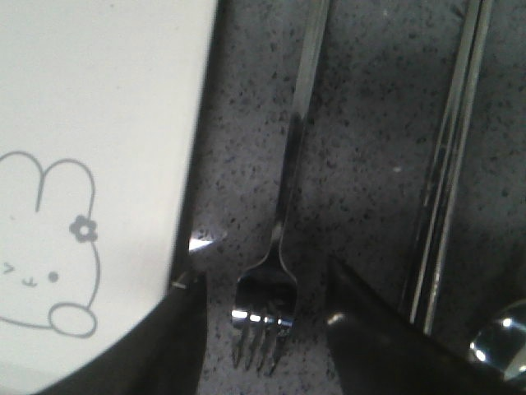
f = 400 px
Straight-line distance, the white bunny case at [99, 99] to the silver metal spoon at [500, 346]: 19.1 cm.
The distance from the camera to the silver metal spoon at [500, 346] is 16.3 cm.
